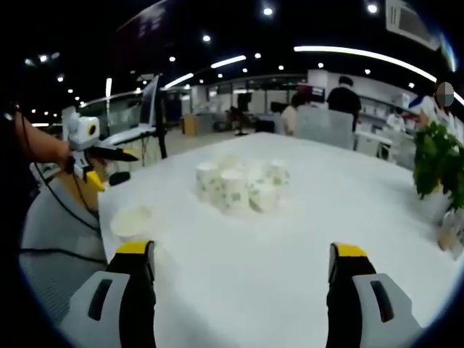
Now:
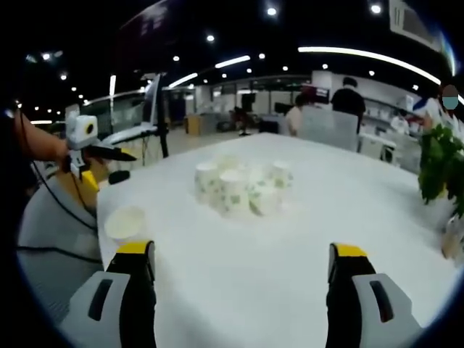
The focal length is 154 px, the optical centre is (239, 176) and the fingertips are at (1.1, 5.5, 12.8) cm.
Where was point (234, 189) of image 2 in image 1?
[235, 187]
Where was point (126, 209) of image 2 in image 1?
[133, 207]
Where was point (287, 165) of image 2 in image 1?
[283, 163]
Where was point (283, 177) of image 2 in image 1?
[280, 176]
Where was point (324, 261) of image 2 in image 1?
[324, 261]
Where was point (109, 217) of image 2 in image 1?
[115, 215]
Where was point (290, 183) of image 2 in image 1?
[287, 181]
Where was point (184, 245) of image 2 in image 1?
[187, 242]
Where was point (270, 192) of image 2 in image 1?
[268, 190]
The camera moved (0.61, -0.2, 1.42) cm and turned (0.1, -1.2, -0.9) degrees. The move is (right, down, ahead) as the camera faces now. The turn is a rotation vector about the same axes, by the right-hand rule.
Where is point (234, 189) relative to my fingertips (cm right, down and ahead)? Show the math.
Same point in image 1: (235, 187)
Lens distortion: small
Corrected for the turn = (235, 187) rotated by (-0.1, 1.2, 0.9) degrees = (238, 187)
Shift in x = 238 − 234 = 4 px, too small to triangulate
Depth ≈ 27.5 cm
Right of the camera = (x − centre x) × depth ÷ focal length = (234 − 239) × 27.5 ÷ 154 = -0.9 cm
Down from the camera = (y − centre y) × depth ÷ focal length = (189 − 176) × 27.5 ÷ 154 = 2.3 cm
Offset = (right, down, depth) − fingertips = (-0.9, 2.3, 27.5) − (1.1, 5.5, 12.8) = (-2.0, -3.2, 14.7) cm
Between the fingers? no
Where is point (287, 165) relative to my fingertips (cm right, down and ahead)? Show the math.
Same point in image 1: (283, 163)
Lens distortion: small
Corrected for the turn = (283, 163) rotated by (-0.1, 1.2, 0.9) degrees = (287, 164)
Shift in y = 164 − 165 = -1 px, too small to triangulate
Depth ≈ 34.1 cm
Right of the camera ≈ 11.0 cm
Down from the camera ≈ -2.4 cm
Offset = (right, down, depth) − fingertips = (11.0, -2.4, 34.1) − (1.1, 5.5, 12.8) = (9.9, -7.9, 21.3) cm
Between the fingers? no
